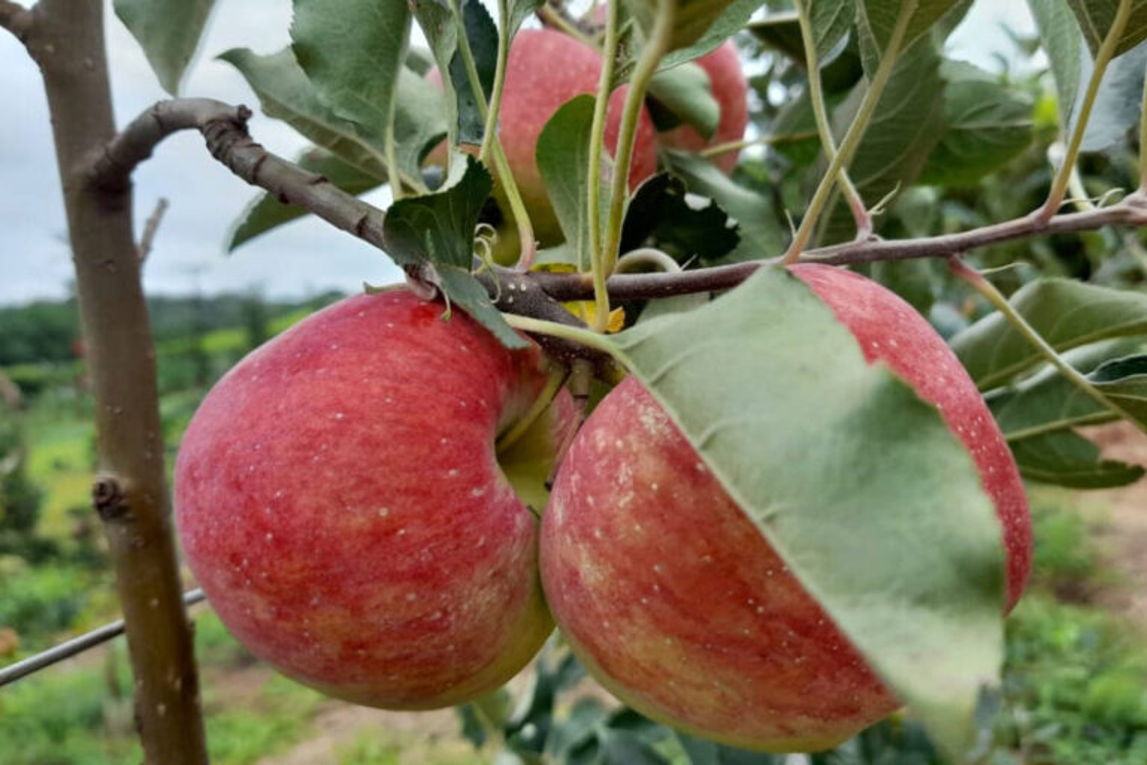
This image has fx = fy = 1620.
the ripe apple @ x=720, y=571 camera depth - 0.267 m
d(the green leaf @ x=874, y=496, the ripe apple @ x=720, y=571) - 0.053 m
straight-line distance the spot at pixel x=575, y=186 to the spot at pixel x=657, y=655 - 0.101 m
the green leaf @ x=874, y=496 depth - 0.219 m
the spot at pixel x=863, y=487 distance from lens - 0.219 m
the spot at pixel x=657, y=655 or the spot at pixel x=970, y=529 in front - the spot at pixel x=970, y=529
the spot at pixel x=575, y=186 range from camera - 0.328 m
